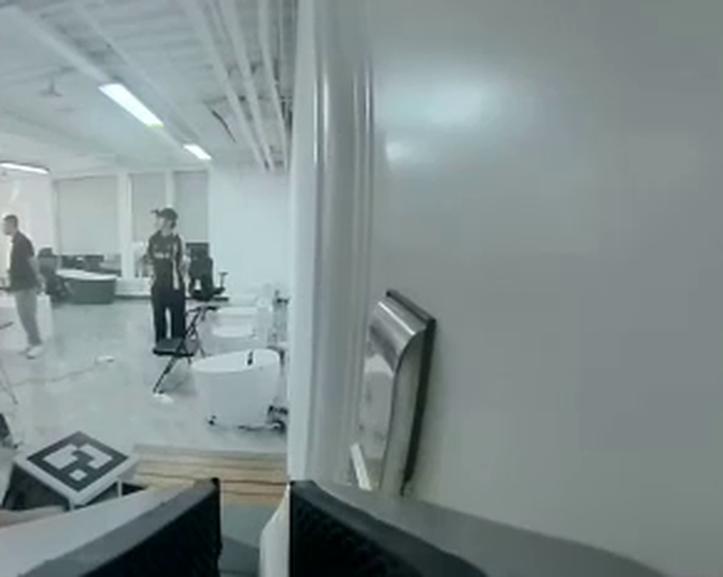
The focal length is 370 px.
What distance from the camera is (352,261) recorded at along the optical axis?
0.995 ft

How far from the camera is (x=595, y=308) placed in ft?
0.252

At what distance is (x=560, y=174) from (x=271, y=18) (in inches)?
87.17

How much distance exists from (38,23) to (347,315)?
2733 millimetres

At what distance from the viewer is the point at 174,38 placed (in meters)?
2.129

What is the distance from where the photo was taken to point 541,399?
3.66 inches

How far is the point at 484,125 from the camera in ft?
0.394

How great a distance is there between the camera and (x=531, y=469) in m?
0.093

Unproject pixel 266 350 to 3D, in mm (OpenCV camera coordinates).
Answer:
(-732, 491, 2841)

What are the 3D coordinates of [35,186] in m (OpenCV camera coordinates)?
(-3.483, -1.186, 3.007)

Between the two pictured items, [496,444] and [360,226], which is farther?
[360,226]

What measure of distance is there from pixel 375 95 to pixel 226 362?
105.41 inches

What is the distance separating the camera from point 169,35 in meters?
2.090

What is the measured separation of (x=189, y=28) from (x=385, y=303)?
2765 millimetres

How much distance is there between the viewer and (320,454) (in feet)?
1.215

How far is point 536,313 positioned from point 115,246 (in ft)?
14.893

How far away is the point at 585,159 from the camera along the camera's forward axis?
78 millimetres

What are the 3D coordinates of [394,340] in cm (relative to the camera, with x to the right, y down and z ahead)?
(1.6, 2.5, 18.4)

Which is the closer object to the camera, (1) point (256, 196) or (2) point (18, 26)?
(2) point (18, 26)

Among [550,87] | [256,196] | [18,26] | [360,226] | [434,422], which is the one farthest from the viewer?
[256,196]

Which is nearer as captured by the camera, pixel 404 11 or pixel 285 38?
pixel 404 11

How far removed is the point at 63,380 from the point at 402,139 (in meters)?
3.808

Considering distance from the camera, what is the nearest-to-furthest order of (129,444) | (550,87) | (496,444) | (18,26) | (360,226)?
(550,87), (496,444), (360,226), (18,26), (129,444)
